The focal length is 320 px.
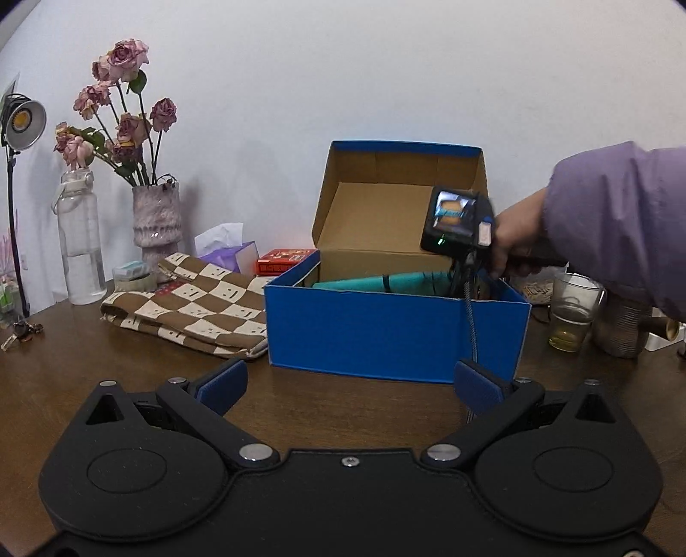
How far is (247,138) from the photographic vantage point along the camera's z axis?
2.209 feet

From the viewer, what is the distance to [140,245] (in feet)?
2.056

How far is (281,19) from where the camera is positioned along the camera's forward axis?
22.27 inches

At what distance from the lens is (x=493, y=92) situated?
0.537 metres

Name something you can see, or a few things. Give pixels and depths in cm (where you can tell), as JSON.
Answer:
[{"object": "red pack", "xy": [283, 262]}, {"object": "tissue box", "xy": [231, 253], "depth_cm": 56.9}, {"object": "water bottle", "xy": [81, 248]}, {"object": "brown checked cloth", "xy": [192, 308], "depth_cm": 43.3}, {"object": "lamp", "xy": [22, 124]}, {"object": "glass", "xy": [572, 312]}]

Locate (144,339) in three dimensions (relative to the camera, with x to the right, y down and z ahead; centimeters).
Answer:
(-30.2, 8.5, 39.0)

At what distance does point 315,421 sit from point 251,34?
836 millimetres

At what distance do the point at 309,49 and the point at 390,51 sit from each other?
18.6cm

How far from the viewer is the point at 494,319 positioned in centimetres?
28.7

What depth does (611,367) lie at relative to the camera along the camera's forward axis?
309 mm

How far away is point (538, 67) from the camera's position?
0.490 metres

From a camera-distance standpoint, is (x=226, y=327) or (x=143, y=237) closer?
(x=226, y=327)

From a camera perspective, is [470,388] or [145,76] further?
[145,76]

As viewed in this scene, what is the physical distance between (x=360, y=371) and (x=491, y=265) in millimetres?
178

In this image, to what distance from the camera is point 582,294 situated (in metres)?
0.350

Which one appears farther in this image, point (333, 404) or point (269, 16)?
point (269, 16)

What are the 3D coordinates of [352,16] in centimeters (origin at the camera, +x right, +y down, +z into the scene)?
(0.3, -60.2, 53.9)

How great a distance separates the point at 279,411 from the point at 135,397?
213 mm
